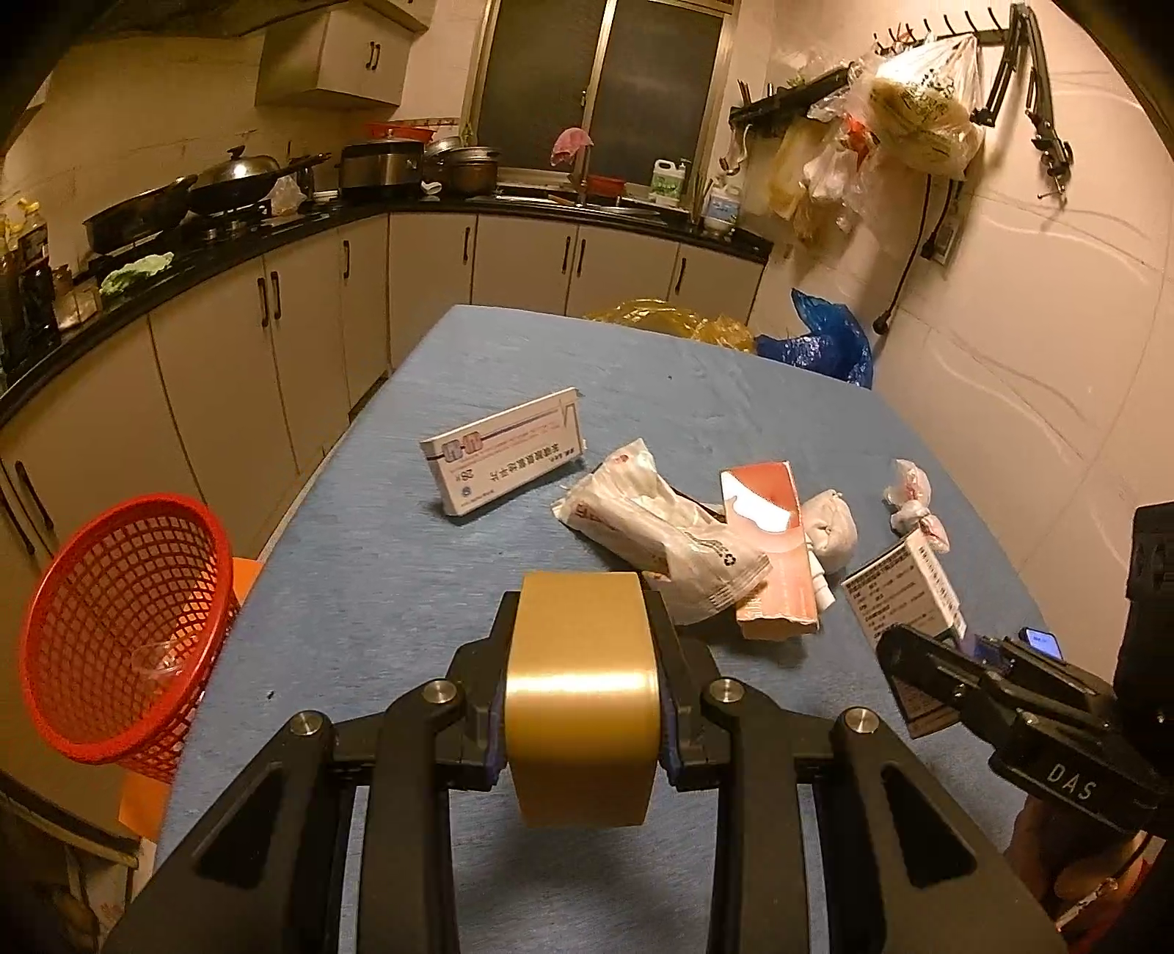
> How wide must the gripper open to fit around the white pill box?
2 inches
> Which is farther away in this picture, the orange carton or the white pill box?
the white pill box
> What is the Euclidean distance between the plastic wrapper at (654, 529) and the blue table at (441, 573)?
5 inches
